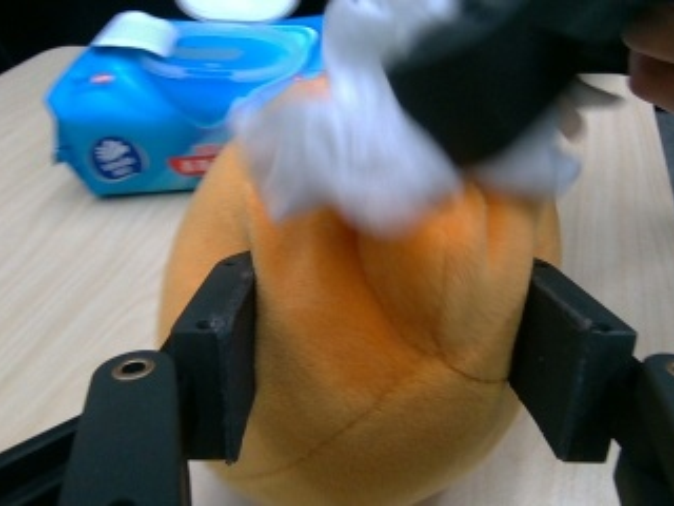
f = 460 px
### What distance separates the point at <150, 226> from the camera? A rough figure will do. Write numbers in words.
Eleven inches

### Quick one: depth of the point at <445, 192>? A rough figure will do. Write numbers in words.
Three inches

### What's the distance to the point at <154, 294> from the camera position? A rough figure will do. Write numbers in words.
Nine inches

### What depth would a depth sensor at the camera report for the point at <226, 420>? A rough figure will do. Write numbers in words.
Three inches

